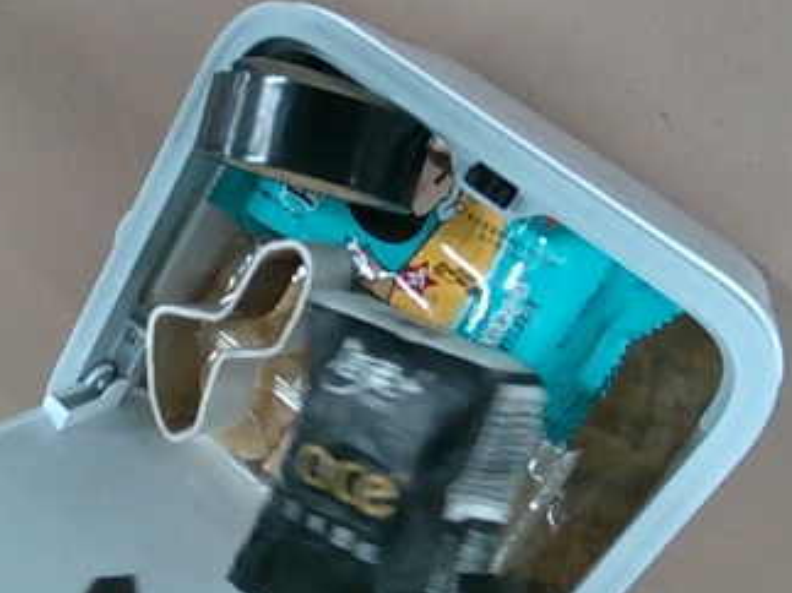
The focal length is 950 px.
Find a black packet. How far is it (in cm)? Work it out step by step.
Pixel: (418, 430)
Edge pixels: (287, 458), (497, 541)
Size in the image = sqrt((497 - 287)^2 + (541 - 458)^2) = 226 px
True size: about 4.8 cm
Depth = focal length * true size / size in the image = 950 * 4.8 / 226 = 20.2 cm
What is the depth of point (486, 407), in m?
0.184
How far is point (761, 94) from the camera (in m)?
0.293
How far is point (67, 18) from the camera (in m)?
0.396
